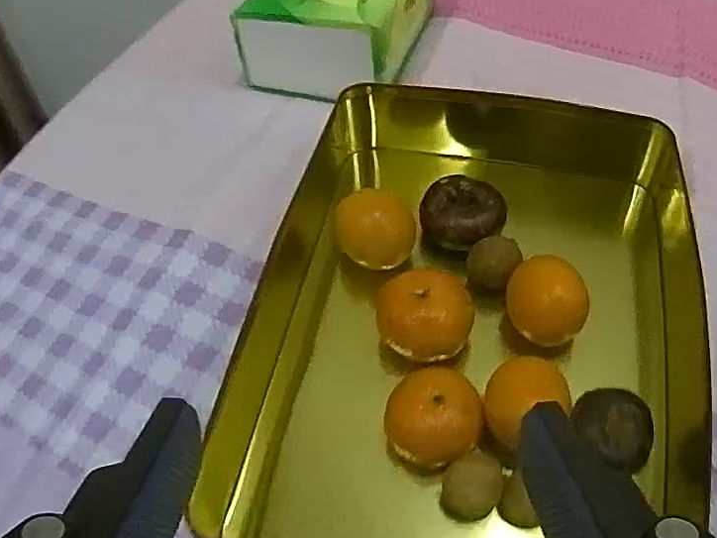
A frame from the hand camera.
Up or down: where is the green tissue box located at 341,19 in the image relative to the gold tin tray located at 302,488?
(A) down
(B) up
B

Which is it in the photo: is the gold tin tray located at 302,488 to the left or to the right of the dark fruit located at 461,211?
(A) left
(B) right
A

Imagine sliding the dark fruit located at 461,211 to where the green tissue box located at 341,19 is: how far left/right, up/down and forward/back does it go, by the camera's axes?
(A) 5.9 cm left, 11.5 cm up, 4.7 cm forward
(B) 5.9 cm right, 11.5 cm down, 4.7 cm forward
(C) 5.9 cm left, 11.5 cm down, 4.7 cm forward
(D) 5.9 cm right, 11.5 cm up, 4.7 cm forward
A

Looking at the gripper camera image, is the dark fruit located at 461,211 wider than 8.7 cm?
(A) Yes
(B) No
B

